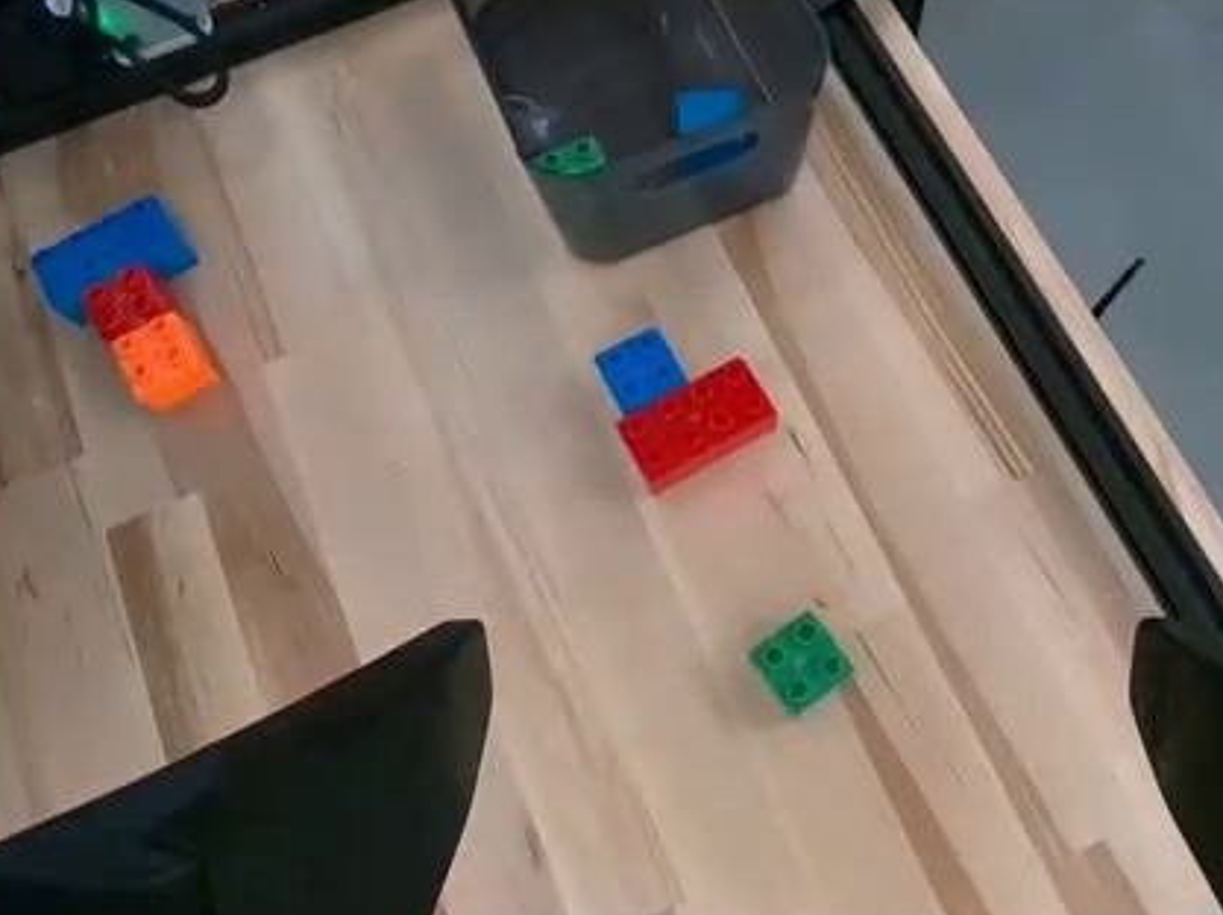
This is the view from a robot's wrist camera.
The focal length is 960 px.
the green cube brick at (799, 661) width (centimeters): 3.3
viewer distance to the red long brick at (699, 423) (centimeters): 41.4
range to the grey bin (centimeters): 48.3
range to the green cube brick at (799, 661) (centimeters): 38.3
